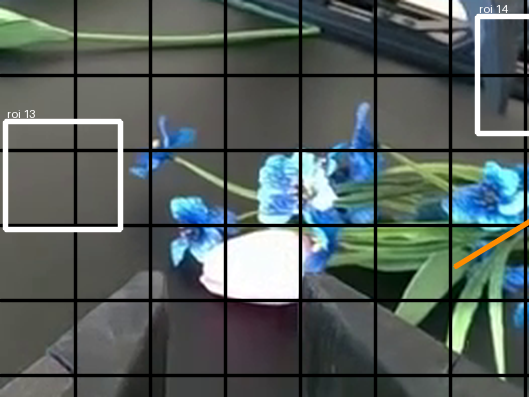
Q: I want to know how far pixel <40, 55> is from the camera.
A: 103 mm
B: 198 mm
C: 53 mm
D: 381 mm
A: D
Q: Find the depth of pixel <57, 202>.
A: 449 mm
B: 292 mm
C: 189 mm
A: B
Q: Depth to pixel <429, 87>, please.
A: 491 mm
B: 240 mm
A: A
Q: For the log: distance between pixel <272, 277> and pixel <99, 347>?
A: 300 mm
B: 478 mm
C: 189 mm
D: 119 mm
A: C
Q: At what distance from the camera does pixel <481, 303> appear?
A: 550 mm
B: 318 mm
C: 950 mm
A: B
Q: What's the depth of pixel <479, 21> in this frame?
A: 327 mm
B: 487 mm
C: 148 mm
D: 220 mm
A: A
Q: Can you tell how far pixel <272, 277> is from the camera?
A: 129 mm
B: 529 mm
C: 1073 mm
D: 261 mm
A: D
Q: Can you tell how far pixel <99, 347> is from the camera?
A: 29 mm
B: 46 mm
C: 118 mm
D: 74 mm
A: D
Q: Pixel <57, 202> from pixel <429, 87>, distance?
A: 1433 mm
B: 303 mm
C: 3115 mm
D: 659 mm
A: B
